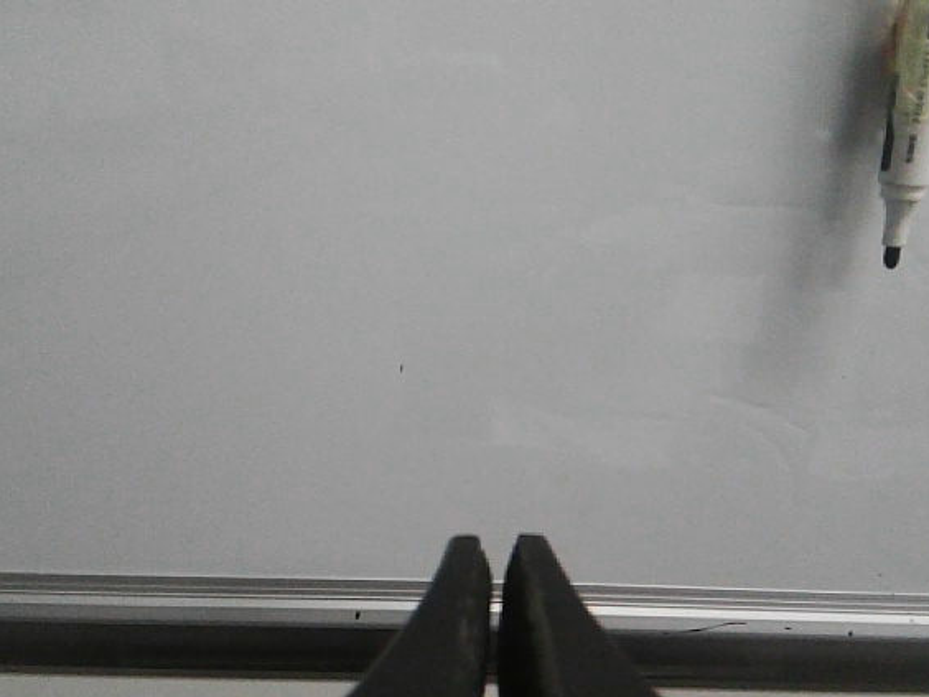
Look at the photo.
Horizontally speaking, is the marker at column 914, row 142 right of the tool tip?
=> yes
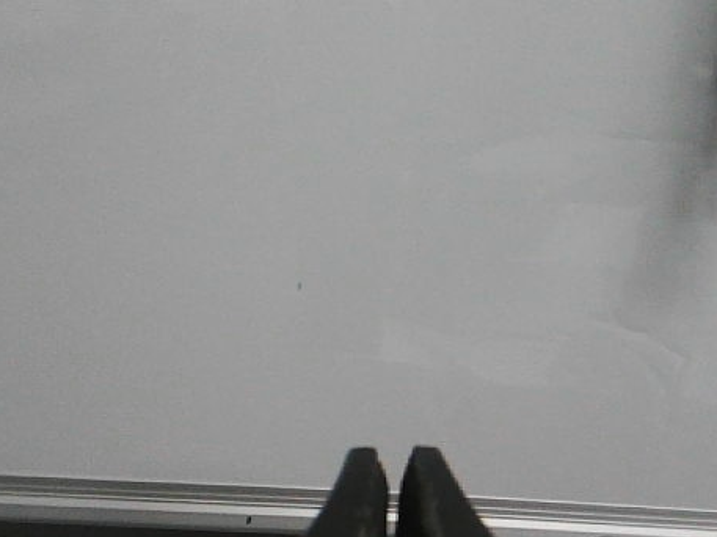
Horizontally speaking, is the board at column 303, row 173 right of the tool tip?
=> no
